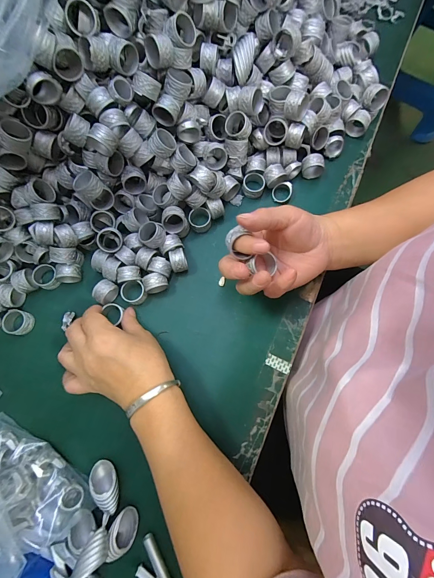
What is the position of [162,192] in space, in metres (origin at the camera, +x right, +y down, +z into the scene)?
(-0.065, -0.117, 0.345)

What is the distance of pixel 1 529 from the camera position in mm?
230

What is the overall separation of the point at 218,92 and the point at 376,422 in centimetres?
35.2

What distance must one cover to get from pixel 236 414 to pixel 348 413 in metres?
0.143

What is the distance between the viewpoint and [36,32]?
0.251 m

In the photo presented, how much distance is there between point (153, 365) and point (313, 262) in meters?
0.184

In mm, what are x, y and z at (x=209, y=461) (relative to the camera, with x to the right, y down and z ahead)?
(-6, 148, 241)

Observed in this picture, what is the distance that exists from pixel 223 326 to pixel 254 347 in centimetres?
4.3

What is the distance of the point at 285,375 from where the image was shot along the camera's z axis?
0.318 meters

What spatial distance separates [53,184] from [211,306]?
22.7cm

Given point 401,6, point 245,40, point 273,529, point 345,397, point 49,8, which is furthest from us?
point 401,6

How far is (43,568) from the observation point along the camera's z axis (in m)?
0.275

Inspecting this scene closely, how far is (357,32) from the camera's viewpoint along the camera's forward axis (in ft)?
1.266

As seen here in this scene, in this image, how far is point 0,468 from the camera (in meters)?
0.282

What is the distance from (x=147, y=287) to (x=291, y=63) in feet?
0.981

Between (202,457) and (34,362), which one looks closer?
(202,457)

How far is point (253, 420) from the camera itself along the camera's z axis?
0.307 meters

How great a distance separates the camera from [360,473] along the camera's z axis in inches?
6.34

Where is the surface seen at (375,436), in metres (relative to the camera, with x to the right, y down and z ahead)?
(0.098, 0.091, 0.174)

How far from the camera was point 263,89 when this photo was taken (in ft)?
1.085

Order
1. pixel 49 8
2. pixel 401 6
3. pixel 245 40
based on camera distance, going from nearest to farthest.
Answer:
1. pixel 49 8
2. pixel 245 40
3. pixel 401 6

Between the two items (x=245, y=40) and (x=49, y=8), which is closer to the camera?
(x=49, y=8)

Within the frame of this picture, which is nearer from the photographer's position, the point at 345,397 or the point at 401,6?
the point at 345,397
